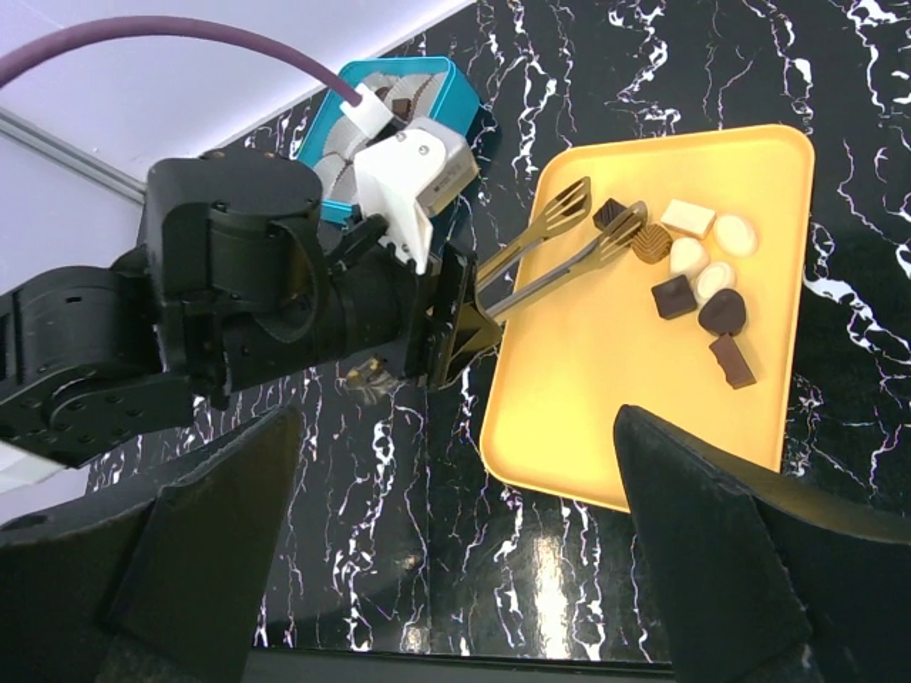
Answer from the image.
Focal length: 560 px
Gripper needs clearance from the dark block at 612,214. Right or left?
Left.
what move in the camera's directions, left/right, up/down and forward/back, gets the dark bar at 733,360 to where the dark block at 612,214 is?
Left by 0.060 m / up by 0.121 m / forward by 0.086 m.
